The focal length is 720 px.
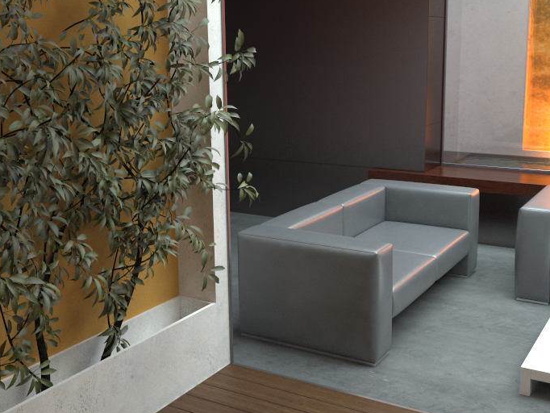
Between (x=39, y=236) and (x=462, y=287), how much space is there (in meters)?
3.22

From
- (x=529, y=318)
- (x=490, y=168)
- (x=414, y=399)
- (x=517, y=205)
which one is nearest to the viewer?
(x=414, y=399)

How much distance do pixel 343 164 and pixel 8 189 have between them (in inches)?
186

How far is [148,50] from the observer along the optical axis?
3550 millimetres

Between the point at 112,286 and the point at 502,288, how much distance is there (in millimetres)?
3134

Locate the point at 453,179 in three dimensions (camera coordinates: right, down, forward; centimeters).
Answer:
(156, -24, 622)

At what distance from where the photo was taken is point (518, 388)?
12.2 feet

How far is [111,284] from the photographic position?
3280 millimetres

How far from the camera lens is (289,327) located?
4.19 meters

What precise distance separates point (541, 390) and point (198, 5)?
261cm

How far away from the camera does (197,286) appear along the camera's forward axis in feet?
12.8

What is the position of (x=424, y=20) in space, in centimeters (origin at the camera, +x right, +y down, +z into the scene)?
(131, -162, 617)

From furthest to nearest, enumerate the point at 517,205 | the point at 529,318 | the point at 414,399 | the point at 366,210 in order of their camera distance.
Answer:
1. the point at 517,205
2. the point at 366,210
3. the point at 529,318
4. the point at 414,399

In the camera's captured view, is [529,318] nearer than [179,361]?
No

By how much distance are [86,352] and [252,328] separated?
1209 mm

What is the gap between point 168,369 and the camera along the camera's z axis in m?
3.56

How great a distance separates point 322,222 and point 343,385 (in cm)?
125

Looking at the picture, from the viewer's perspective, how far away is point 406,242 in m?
4.98

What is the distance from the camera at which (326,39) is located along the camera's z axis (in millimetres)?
6694

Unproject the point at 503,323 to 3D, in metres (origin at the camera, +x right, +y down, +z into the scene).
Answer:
(1.45, 0.74, 4.56)

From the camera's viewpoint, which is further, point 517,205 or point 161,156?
point 517,205

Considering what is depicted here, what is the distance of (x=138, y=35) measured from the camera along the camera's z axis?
10.4 feet

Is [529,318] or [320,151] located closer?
[529,318]
